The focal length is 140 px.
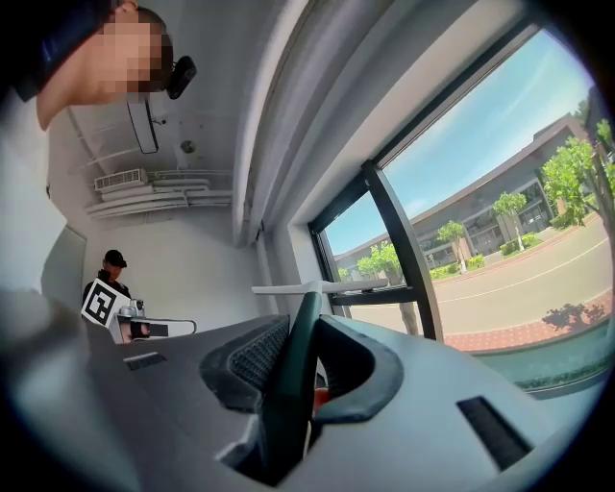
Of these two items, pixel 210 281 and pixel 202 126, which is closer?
pixel 202 126

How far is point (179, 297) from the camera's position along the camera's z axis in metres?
1.681

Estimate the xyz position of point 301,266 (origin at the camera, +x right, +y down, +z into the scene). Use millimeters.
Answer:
(-33, 242, 1481)

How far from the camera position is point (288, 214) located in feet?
4.956

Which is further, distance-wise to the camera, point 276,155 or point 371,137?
point 276,155

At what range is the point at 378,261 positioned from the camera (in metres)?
1.068

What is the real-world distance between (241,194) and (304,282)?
3.352 ft

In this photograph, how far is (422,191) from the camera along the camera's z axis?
2.283ft

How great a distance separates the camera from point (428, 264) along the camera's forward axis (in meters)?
0.705

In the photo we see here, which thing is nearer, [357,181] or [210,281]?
[357,181]

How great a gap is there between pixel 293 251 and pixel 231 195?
160.9 cm

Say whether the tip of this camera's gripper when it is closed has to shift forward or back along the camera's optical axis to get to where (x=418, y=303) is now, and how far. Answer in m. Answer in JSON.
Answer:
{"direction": "forward", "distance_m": 0.579}

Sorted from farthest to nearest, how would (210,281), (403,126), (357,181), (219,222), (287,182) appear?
(219,222) → (210,281) → (287,182) → (357,181) → (403,126)

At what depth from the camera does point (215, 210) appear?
2.359m

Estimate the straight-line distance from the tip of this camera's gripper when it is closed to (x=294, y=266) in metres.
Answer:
1.450

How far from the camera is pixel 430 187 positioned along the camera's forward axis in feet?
2.137

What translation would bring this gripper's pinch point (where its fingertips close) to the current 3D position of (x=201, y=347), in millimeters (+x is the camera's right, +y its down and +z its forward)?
(-39, -6, -58)

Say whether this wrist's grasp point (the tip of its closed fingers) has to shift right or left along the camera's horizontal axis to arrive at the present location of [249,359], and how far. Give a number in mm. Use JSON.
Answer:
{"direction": "left", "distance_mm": 21}

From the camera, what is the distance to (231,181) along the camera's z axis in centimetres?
236.4

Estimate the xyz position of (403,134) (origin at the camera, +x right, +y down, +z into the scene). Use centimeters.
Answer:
(60.3, -66.8, 66.1)

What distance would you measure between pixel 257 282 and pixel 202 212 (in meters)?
1.578

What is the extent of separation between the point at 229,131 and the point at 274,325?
95.11 inches

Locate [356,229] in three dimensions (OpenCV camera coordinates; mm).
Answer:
(460, -123, 1227)

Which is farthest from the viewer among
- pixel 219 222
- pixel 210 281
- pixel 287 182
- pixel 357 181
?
pixel 219 222

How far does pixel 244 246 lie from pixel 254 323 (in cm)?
250.1

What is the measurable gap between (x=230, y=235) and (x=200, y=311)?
1301 mm

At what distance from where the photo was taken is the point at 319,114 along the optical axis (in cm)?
71.8
